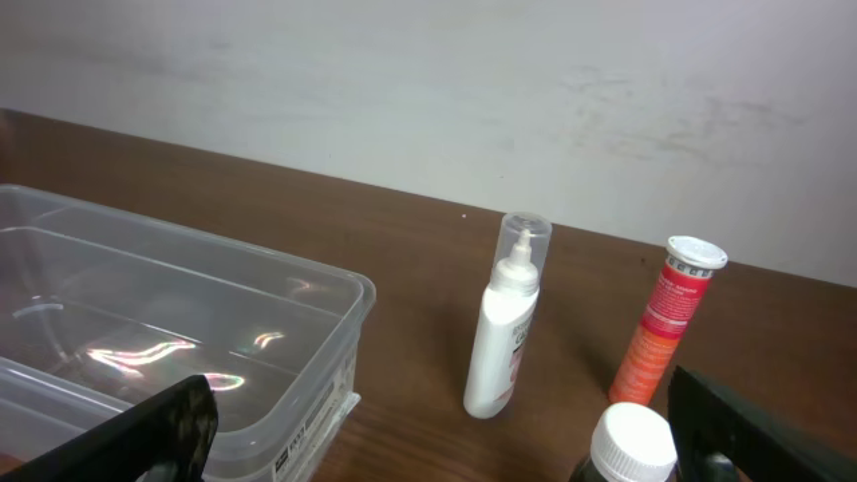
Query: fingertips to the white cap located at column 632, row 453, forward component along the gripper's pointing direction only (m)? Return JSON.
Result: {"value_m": 0.045}
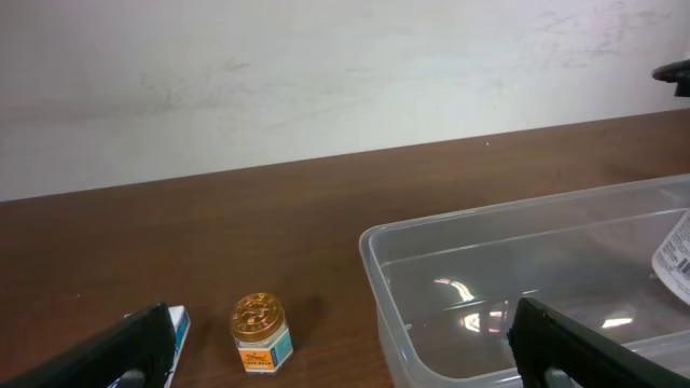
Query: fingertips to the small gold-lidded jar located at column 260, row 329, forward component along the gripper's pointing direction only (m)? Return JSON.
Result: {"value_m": 0.111}
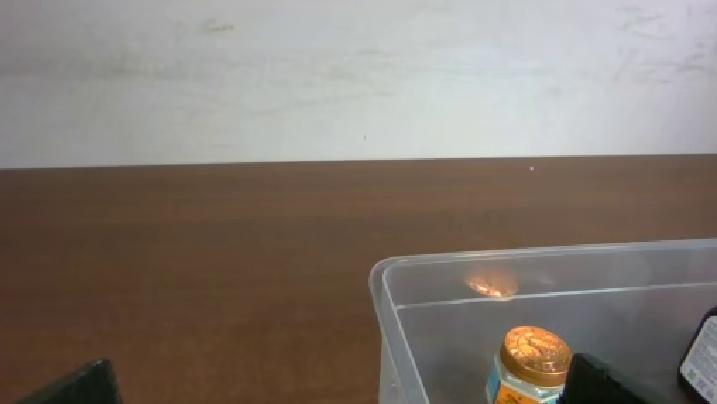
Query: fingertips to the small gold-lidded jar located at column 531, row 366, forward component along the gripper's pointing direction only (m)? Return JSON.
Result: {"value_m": 0.122}
